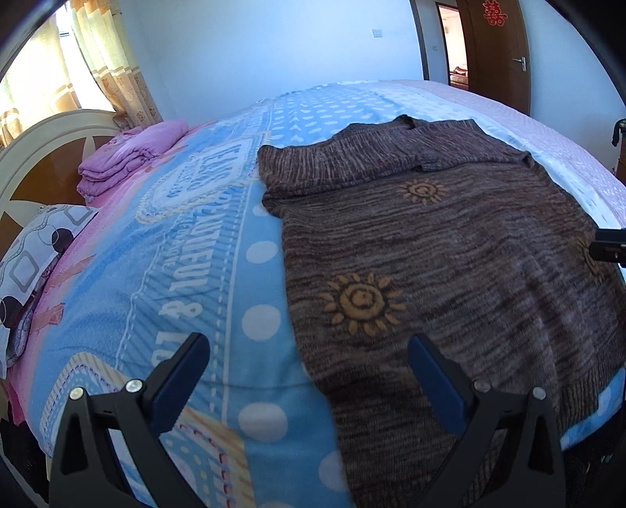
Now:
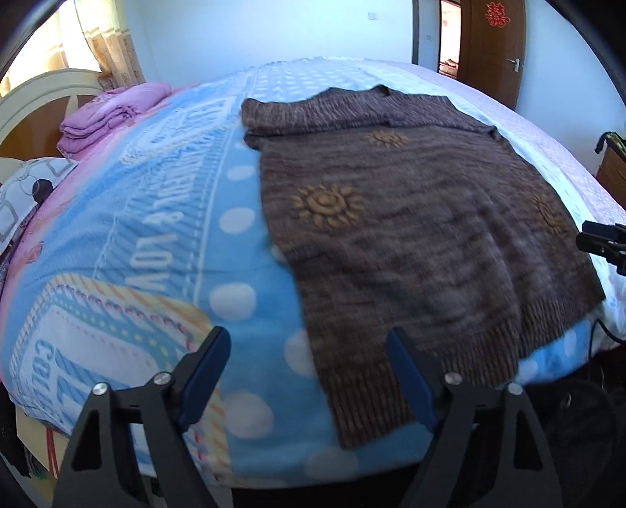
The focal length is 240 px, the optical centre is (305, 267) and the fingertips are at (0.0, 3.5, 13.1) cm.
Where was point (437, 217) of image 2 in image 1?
[485, 307]
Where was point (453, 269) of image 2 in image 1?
[499, 368]
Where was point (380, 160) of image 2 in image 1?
[418, 225]
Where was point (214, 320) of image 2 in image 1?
[245, 439]
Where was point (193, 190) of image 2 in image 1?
[211, 275]
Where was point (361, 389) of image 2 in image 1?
[392, 502]
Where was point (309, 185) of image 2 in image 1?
[341, 275]
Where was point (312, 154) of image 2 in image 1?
[340, 223]
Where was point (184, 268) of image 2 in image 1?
[209, 379]
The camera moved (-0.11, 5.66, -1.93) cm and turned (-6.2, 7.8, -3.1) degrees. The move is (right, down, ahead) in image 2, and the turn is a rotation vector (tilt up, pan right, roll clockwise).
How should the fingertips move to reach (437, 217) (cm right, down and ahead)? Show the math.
In image 1: (485, 307)
Lens distortion: too large to triangulate
Depth: about 16.5 cm
Right of the camera: about 10.3 cm
Down from the camera: about -3.9 cm
Offset = (right, down, depth) - fingertips = (10.3, -3.9, 16.5) - (0.0, 3.5, 13.1) = (10.3, -7.4, 3.4) cm
Would the fingertips close on that exact spot? no
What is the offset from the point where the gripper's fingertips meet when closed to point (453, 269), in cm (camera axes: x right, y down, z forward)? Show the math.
In image 1: (499, 368)
Lens distortion: too large to triangulate
Depth: about 14.1 cm
Right of the camera: about 10.1 cm
Down from the camera: about 0.1 cm
Offset = (right, down, depth) - fingertips = (10.1, 0.1, 14.1) - (0.0, 3.5, 13.1) = (10.1, -3.4, 1.0) cm
Would the fingertips close on that exact spot? no
